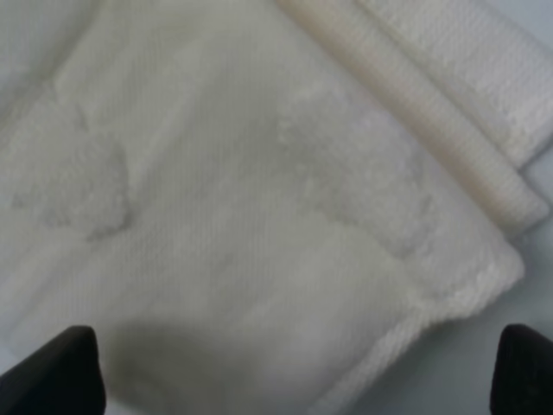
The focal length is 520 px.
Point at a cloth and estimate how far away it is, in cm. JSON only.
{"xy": [289, 239], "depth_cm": 12.5}
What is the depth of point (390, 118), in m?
0.111
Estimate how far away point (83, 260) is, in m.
0.132
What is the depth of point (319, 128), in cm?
11.4
